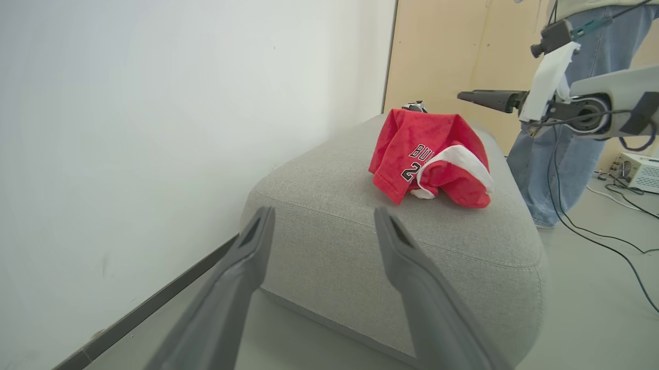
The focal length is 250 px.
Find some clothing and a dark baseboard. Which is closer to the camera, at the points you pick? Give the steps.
Clothing: at (419, 134), depth ~ 41.0 cm
Dark baseboard: at (81, 358), depth ~ 47.1 cm
Comparison: 41.0 < 47.1
Answer: clothing
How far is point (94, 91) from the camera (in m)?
0.412
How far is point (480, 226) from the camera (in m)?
0.385
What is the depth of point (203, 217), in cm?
67.7
